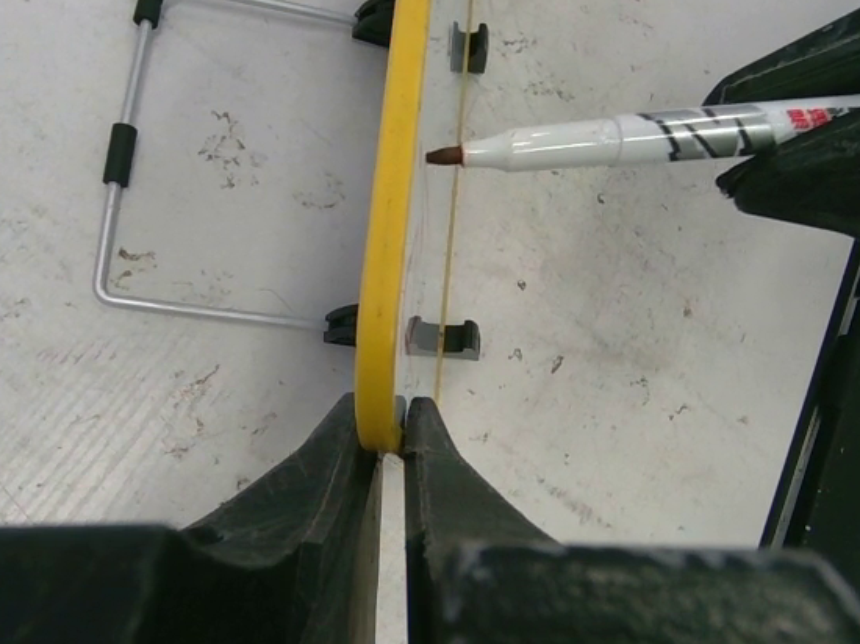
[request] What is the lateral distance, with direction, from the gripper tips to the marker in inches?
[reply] Right: 2.5 in
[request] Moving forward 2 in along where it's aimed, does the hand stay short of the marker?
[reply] No
